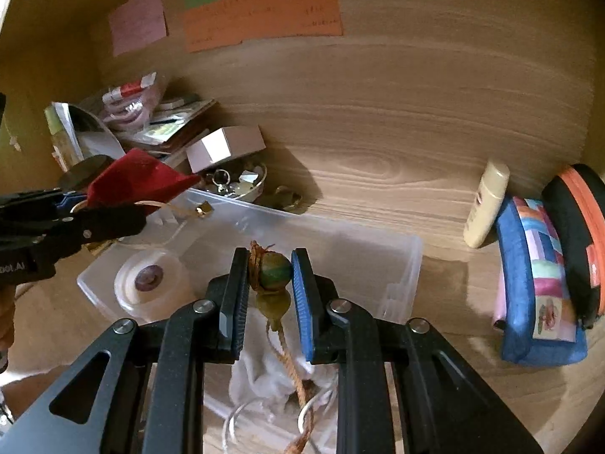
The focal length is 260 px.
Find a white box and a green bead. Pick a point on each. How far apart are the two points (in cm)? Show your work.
White box: pixel (231, 142), depth: about 28.2 cm
Green bead: pixel (275, 269), depth: about 11.1 cm
Gap in the image plane: about 10.0 cm
Depth gap = 28.2 - 11.1 = 17.1 cm
Distance = sqrt(gap in the image plane^2 + depth gap^2) = sqrt(10.0^2 + 17.1^2) = 19.8 cm
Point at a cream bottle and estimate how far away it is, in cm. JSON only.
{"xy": [487, 204], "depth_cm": 19.2}
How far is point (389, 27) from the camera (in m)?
0.192
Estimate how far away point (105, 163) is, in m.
0.302
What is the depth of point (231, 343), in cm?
6.6
